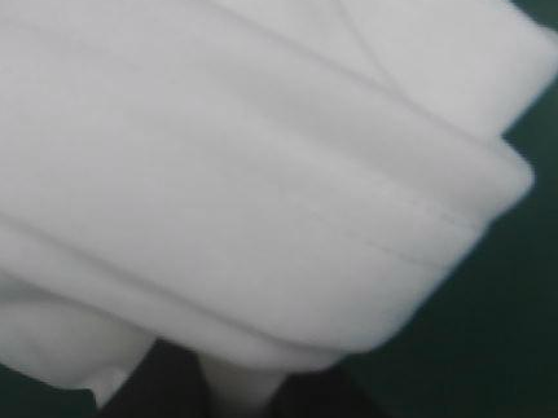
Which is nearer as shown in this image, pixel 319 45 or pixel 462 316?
pixel 319 45

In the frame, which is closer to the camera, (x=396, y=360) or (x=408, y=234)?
(x=408, y=234)

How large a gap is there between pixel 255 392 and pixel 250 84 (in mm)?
43

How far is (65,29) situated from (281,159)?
0.104ft

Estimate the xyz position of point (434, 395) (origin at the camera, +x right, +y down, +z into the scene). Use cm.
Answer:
(3.1, 3.8, 13.8)

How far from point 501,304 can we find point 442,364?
0.68 inches

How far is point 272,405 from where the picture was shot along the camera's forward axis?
8.5 centimetres

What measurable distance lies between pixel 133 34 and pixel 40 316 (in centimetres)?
5.3

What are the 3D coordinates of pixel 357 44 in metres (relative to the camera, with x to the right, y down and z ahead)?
(0.010, -0.021, 0.083)

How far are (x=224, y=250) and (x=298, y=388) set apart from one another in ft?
0.070

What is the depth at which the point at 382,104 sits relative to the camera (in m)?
0.079

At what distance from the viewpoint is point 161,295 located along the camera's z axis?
0.083m

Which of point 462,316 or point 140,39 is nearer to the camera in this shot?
point 140,39

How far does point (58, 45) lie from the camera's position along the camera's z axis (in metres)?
0.077

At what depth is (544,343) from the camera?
0.424 ft

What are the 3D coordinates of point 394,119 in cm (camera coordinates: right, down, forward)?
(1.4, -1.1, 7.9)

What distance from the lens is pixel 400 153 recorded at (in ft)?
0.263

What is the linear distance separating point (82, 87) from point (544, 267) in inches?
3.77

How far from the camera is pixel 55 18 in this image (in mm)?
78

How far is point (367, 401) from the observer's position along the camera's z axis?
0.084m

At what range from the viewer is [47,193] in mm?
78
